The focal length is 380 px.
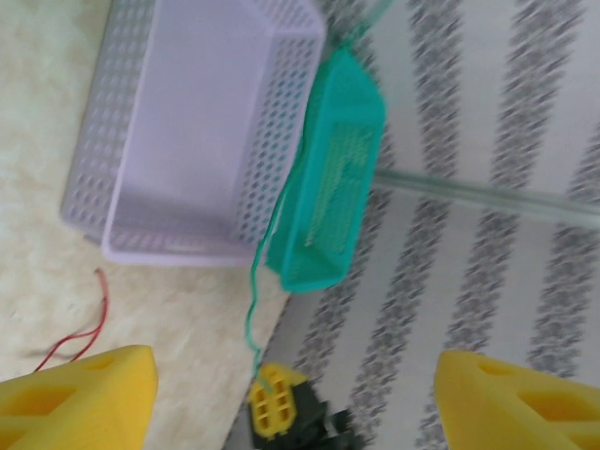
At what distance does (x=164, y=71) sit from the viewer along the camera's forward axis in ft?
1.329

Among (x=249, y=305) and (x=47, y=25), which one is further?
(x=249, y=305)

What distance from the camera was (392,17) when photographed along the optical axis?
1.820 feet

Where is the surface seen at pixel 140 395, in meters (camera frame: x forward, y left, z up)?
(0.086, 0.036, -0.039)

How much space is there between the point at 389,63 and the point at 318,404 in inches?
20.97

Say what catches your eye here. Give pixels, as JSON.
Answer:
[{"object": "green cable", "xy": [253, 282]}]

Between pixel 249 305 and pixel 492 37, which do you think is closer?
pixel 492 37

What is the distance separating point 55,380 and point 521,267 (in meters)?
0.823

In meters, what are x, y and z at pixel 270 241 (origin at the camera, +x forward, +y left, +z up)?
(0.529, 0.041, -0.022)

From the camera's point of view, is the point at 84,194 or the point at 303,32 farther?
the point at 303,32

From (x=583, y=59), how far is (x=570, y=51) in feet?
0.074

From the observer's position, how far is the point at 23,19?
0.944 ft

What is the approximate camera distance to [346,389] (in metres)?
0.748

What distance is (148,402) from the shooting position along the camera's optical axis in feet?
0.297

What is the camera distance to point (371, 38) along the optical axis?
0.602 m

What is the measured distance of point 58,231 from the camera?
1.139ft

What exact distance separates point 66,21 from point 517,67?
56.0 cm

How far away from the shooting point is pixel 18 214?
314 mm
